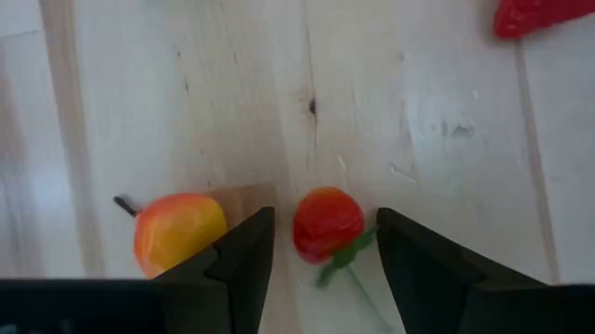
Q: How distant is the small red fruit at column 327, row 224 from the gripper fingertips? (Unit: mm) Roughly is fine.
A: 7 mm.
